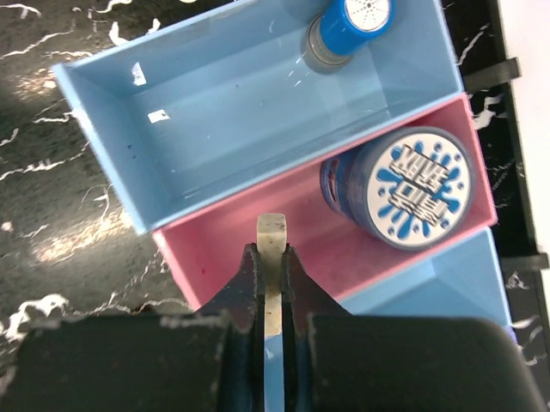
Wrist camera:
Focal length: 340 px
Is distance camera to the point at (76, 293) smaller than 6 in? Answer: No
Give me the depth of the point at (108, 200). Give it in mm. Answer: Approx. 213 mm
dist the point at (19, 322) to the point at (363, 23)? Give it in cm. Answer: Approx. 27.1 cm
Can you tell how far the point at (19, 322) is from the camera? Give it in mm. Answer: Approx. 218 mm
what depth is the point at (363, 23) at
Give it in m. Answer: Approx. 0.154 m
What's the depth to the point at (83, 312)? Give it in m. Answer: Approx. 0.225 m
